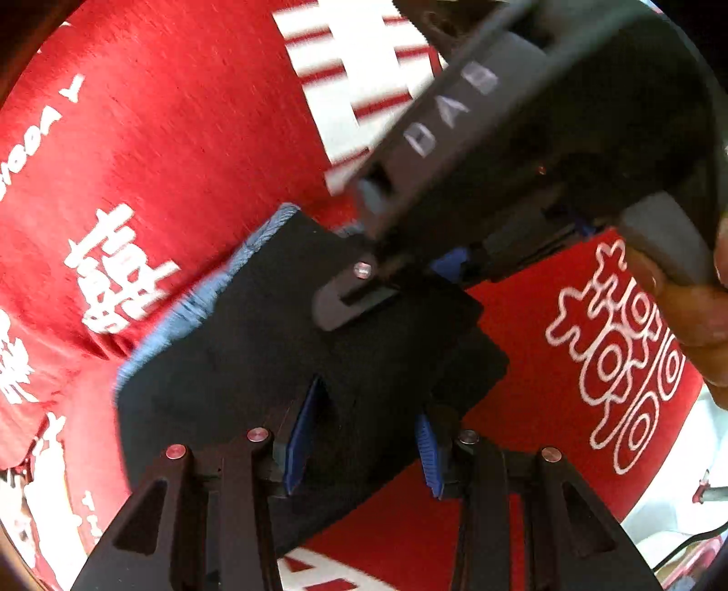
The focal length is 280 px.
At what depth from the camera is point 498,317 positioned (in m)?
0.212

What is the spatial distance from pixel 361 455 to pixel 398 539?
0.112 metres

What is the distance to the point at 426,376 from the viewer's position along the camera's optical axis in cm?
11.8

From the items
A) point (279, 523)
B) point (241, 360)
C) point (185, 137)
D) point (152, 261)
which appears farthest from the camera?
point (152, 261)

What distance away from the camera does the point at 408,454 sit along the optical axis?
0.378ft

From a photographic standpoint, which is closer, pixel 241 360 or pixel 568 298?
pixel 241 360

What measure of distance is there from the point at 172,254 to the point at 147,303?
7.3 cm

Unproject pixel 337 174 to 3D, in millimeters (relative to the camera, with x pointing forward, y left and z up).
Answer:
(285, 32, 151)

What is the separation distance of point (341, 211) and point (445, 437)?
272 mm

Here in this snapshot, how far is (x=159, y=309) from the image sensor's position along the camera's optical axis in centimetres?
28.9

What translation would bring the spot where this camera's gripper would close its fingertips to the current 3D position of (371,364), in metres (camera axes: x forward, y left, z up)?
(-0.008, -0.003, 0.010)

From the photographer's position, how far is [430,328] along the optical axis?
4.71 inches

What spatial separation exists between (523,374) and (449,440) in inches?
5.57

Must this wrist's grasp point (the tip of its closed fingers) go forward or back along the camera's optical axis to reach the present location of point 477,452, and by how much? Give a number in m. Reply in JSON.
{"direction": "back", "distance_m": 0.060}

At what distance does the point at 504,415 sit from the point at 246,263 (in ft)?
0.742

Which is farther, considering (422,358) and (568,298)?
(568,298)

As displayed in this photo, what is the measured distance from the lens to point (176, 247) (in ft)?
0.806

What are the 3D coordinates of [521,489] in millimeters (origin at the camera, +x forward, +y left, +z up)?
(64, -48, -56)

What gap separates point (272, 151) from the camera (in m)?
0.243

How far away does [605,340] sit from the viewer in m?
0.179

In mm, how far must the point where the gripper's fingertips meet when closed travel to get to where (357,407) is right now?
15

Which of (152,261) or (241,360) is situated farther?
(152,261)

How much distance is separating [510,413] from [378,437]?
121mm

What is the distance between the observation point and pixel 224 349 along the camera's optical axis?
17.6 centimetres

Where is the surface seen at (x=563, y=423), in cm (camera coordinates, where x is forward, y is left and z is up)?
(16.4, -15.2, -8.7)

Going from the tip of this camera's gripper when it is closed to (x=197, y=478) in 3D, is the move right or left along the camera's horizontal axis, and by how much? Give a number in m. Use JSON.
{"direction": "left", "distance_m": 0.052}

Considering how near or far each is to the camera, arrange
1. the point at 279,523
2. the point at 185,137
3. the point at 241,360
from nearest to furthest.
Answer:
the point at 279,523
the point at 241,360
the point at 185,137
